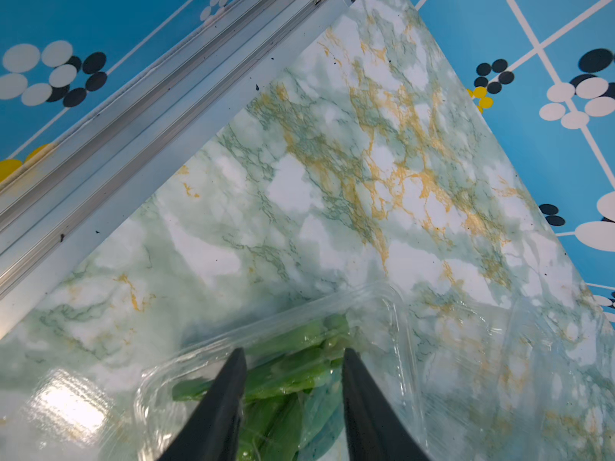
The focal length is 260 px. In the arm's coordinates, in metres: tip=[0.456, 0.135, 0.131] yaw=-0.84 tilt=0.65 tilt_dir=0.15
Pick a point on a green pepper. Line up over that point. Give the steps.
Green pepper: at (280, 447)
Going straight down, the gripper lands at: (230, 294)
Gap right in the image ≈ 0.030 m
Gap up in the image ≈ -0.094 m
Image right, in the arm's axes = (cos(yaw), sin(yaw)) = (cos(-0.84), sin(-0.84)) = (0.667, -0.745)
Image up, in the arm's axes = (-sin(yaw), cos(yaw)) = (0.745, 0.667)
Move = gap right × image right + gap up × image up = 0.030 × (0.667, -0.745) + (-0.094) × (0.745, 0.667) = (-0.050, -0.085) m
Target = tip + move = (0.456, 0.135) + (-0.050, -0.085) = (0.406, 0.050) m
Length of the move = √((-0.050)² + (-0.085)²) = 0.099 m
Already lined up (within 0.02 m)? 0.099 ≥ 0.02, so no
